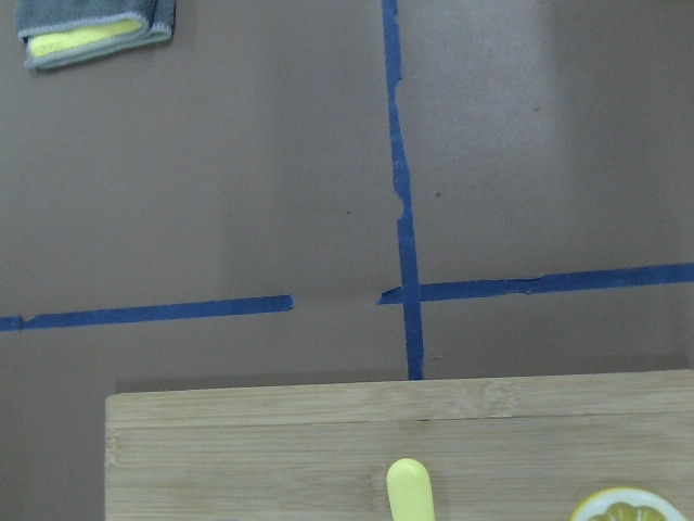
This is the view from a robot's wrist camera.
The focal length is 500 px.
depth at the spot at pixel <385, 40>:
0.314 metres
the spot at pixel <55, 390> depth value:
0.333 metres
depth to the spot at pixel <52, 434>:
0.329 metres
